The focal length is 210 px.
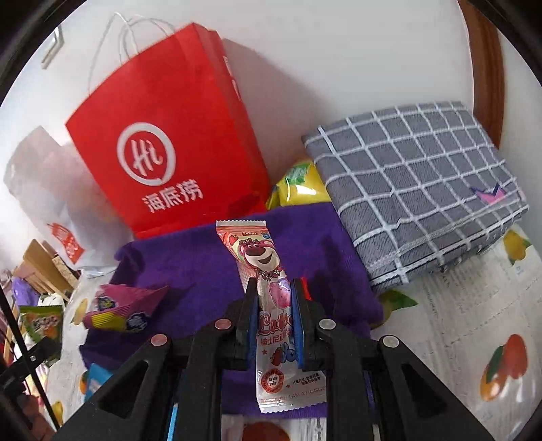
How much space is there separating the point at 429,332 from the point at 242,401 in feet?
0.544

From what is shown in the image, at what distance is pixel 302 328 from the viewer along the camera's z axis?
7.3 cm

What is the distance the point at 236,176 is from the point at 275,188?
61 mm

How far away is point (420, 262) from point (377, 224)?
0.181 feet

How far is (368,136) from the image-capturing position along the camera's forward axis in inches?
9.47

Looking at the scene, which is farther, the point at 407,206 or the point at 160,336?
the point at 407,206

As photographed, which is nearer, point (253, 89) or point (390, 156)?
point (390, 156)

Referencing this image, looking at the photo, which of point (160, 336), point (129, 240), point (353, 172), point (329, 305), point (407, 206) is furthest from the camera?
point (129, 240)

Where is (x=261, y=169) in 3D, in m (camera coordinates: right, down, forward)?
(-0.019, -0.086, 0.286)

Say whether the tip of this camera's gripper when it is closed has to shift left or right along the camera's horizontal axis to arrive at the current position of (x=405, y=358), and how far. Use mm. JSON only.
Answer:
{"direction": "right", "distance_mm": 43}

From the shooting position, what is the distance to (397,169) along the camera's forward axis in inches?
8.56

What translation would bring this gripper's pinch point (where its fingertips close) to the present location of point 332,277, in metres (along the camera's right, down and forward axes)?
(0.050, 0.006, 0.050)

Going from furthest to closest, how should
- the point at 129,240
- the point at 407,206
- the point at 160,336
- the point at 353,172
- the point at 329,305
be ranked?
the point at 129,240 > the point at 353,172 > the point at 407,206 > the point at 329,305 > the point at 160,336

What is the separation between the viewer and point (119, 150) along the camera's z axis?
18.8cm

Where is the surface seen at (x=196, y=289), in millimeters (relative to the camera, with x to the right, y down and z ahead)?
(-95, 71, 232)

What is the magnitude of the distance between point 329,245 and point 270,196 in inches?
4.27

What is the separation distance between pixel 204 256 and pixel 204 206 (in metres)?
0.067

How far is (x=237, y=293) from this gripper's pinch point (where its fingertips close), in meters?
0.099

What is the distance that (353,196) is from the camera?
0.665 ft

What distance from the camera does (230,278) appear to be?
23.2cm

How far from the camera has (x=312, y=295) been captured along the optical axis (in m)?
0.186

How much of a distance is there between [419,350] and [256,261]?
0.504ft

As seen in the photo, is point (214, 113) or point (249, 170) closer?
point (214, 113)

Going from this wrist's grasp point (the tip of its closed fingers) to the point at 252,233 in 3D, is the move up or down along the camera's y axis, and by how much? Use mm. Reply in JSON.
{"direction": "up", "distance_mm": 35}

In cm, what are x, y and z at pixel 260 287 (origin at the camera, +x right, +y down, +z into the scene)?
(-0.8, 3.0, 10.6)

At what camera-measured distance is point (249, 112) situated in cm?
27.1

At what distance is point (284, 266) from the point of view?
0.732ft
